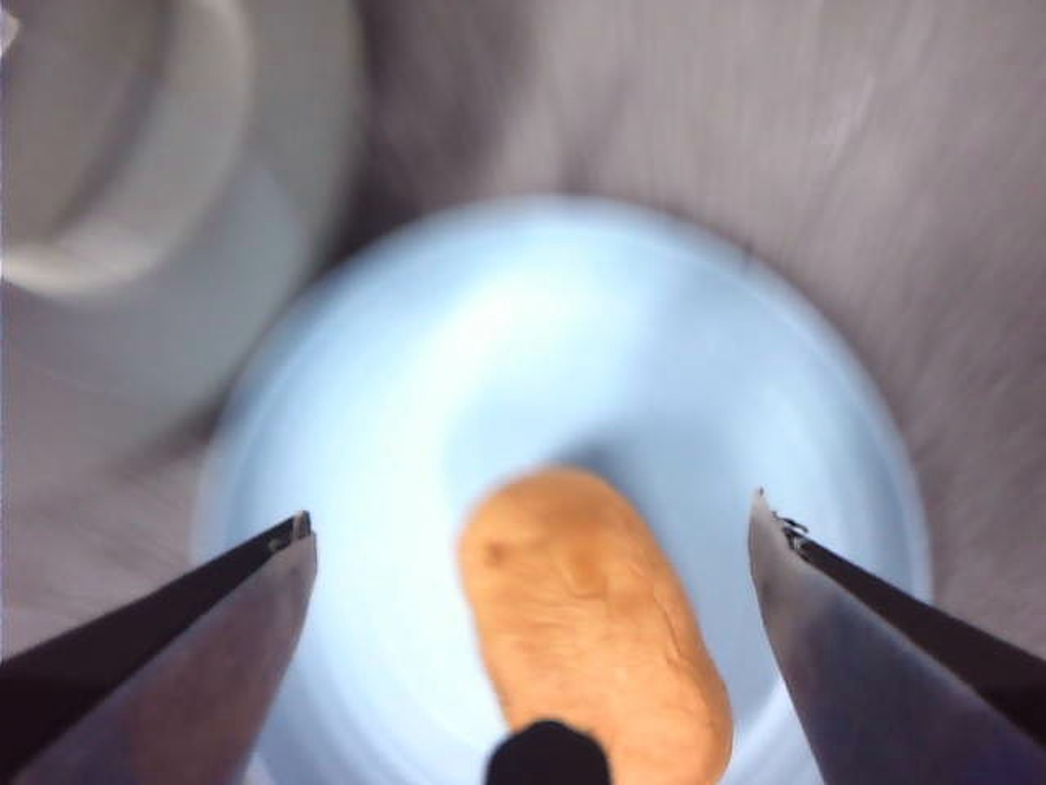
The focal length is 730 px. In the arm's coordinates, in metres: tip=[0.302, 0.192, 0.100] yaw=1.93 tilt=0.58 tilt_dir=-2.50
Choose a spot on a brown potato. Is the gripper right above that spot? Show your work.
Brown potato: pixel (590, 636)
Spot straight below the gripper: (563, 532)
Gap right in the image ≈ 0.006 m
Gap up in the image ≈ -0.023 m
Image right, in the arm's axes = (cos(yaw), sin(yaw)) = (cos(1.93), sin(1.93)) = (-0.352, 0.936)
Image up, in the arm's axes = (-sin(yaw), cos(yaw)) = (-0.936, -0.352)
Move = gap right * image right + gap up * image up = 0.006 * (-0.352, 0.936) + (-0.023) * (-0.936, -0.352) = (0.019, 0.014) m
Goal = tip + move = (0.302, 0.192) + (0.019, 0.014) = (0.321, 0.206) m
Length of the move = sqrt(0.019^2 + 0.014^2) = 0.024 m
Lined up (within 0.02 m)? 0.024 >= 0.02, so no
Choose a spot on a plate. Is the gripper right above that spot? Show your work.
Plate: pixel (514, 336)
Spot straight below the gripper: (563, 532)
Gap right in the image ≈ -0.022 m
Gap up in the image ≈ 0.059 m
Image right, in the arm's axes = (cos(yaw), sin(yaw)) = (cos(1.93), sin(1.93)) = (-0.352, 0.936)
Image up, in the arm's axes = (-sin(yaw), cos(yaw)) = (-0.936, -0.352)
Move = gap right * image right + gap up * image up = -0.022 * (-0.352, 0.936) + 0.059 * (-0.936, -0.352) = (-0.047, -0.041) m
Goal = tip + move = (0.302, 0.192) + (-0.047, -0.041) = (0.255, 0.151) m
Length of the move = sqrt((-0.047)^2 + (-0.041)^2) = 0.062 m
Lined up (within 0.02 m)? 0.062 >= 0.02, so no
